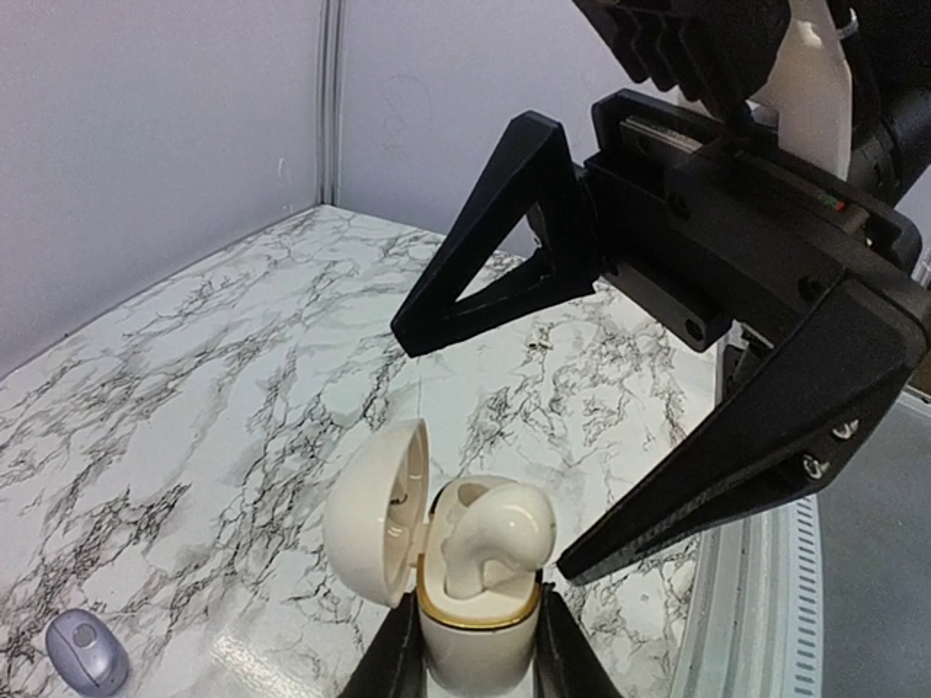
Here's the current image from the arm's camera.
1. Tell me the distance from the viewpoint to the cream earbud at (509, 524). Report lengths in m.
Approx. 0.076 meters
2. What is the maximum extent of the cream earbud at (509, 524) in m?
Approx. 0.019 meters
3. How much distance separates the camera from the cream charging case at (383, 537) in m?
Approx. 0.071 meters
